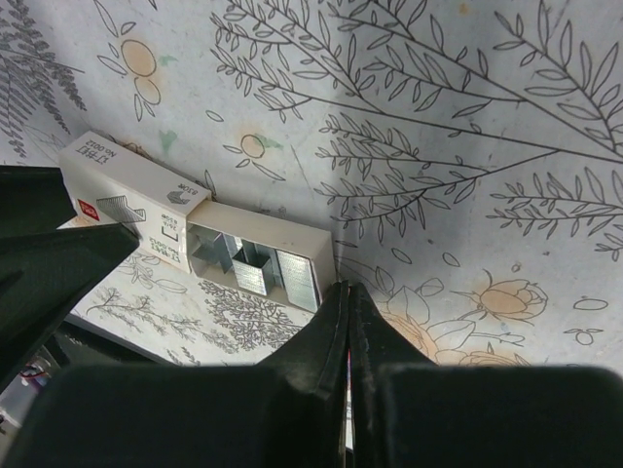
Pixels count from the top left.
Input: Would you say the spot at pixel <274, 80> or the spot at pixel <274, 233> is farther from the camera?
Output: the spot at pixel <274, 233>
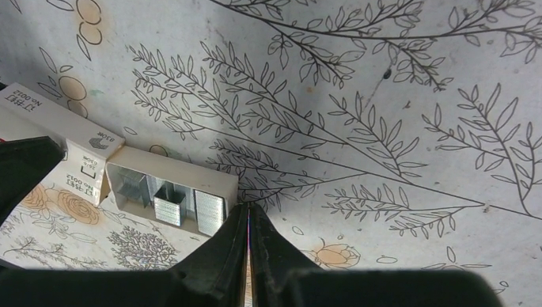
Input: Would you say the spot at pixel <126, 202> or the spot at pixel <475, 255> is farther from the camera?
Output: the spot at pixel <126, 202>
